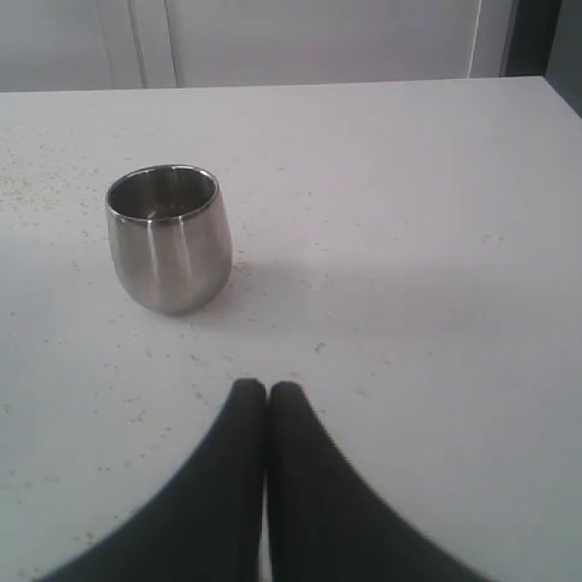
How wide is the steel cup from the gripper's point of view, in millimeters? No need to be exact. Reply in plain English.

Just about 75 millimeters.

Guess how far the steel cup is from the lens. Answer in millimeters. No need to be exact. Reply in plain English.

352 millimeters or so.

